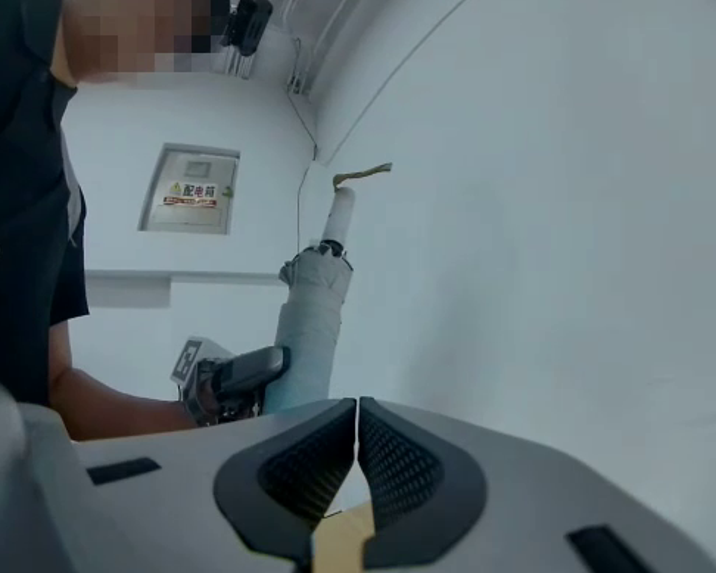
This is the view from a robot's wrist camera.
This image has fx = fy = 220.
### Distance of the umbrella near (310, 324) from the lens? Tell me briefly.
Depth: 21.2 cm.

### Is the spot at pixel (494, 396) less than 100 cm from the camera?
Yes.

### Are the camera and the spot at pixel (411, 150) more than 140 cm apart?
No.

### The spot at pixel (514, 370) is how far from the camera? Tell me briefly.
About 37.1 cm.

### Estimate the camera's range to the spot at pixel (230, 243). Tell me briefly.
Approximately 101.9 cm.

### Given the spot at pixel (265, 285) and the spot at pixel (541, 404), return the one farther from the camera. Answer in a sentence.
The spot at pixel (265, 285) lies farther out.

